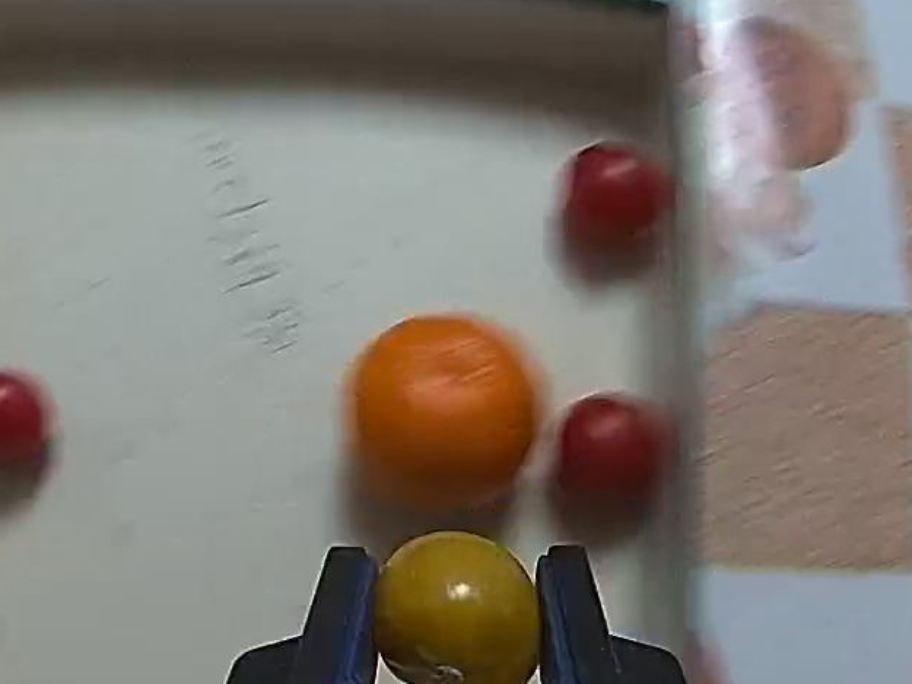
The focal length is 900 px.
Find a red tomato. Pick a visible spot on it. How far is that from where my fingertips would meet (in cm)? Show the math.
Where the fingertips would meet: pixel (456, 574), depth ≈ 13.1 cm
Red tomato: pixel (615, 191), depth ≈ 19.9 cm
Ahead = object depth − fingertip depth = 19.9 − 13.1 = 6.8 cm
Right of the fingertips ≈ 3.6 cm
Down from the fingertips ≈ -6.8 cm
Straight-line distance = √(ahead² + right² + down²) = √(6.8² + 3.6² + (-6.8)²) = 10.3 cm
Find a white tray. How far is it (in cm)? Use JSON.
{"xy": [161, 191], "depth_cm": 21.2}
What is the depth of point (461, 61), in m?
0.227
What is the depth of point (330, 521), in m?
0.186
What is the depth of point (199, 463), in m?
0.189
